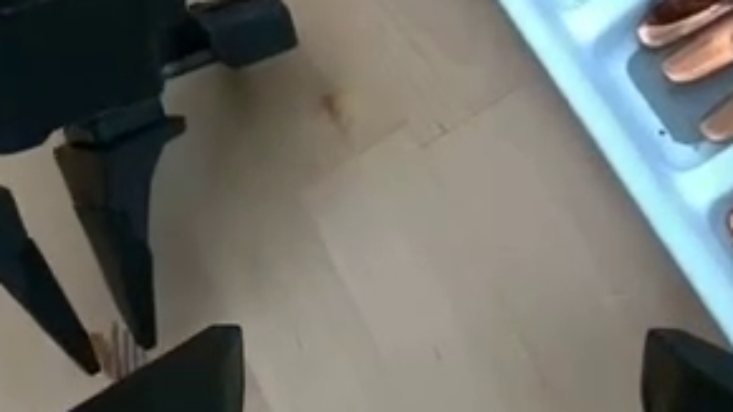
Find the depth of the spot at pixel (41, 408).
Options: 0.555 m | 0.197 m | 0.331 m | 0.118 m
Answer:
0.331 m
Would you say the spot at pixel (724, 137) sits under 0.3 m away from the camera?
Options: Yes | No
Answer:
Yes
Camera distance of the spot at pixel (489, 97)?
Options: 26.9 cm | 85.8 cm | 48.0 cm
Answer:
26.9 cm
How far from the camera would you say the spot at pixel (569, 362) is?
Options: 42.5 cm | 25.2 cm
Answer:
25.2 cm
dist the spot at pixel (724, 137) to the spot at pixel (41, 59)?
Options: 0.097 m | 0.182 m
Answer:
0.182 m
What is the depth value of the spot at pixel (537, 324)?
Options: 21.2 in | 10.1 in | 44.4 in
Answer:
10.1 in
